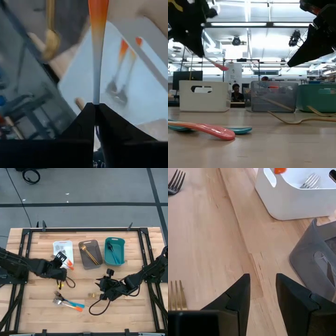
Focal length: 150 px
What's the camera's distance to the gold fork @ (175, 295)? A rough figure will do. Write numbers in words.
One hundred eighty-six millimetres.
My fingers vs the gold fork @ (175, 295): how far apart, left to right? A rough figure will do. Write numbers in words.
One hundred four millimetres to the left.
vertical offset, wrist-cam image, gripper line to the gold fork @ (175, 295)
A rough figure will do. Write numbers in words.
Fifty-nine millimetres down.
